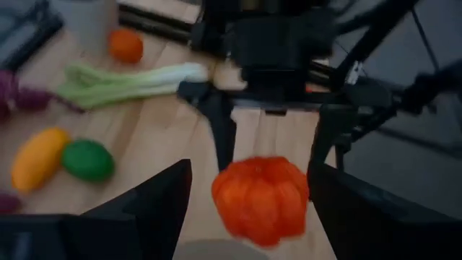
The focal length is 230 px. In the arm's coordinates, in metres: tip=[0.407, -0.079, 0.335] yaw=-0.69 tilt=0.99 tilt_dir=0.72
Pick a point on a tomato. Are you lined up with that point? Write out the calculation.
Tomato: at (260, 198)
Where the gripper would land if lowered straight down: (222, 218)
Error right in the image ≈ 0.024 m
Error up in the image ≈ 0.011 m
Image right, in the arm's axes = (cos(yaw), sin(yaw)) = (cos(-0.69), sin(-0.69)) = (0.771, -0.637)
Image up, in the arm's axes = (-sin(yaw), cos(yaw)) = (0.637, 0.771)
Move = error right × image right + error up × image up = 0.024 × (0.771, -0.637) + 0.011 × (0.637, 0.771) = (0.026, -0.007) m
Target = tip + move = (0.407, -0.079) + (0.026, -0.007) = (0.433, -0.086) m
Length of the move = √(0.026² + (-0.007)²) = 0.027 m
Lined up (within 0.02 m)? 0.027 ≥ 0.02, so no
